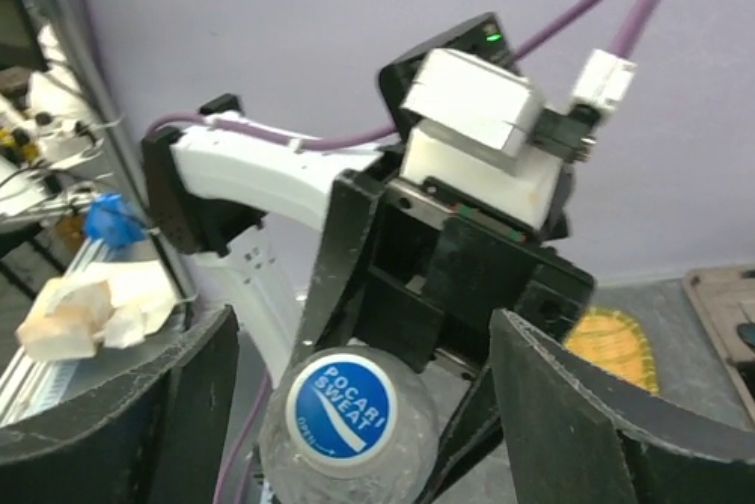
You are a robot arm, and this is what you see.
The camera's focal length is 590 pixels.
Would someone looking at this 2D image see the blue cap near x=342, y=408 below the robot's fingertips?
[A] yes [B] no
A
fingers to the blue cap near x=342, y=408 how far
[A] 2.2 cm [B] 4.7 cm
A
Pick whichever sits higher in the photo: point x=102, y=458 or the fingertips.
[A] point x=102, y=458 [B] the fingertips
B
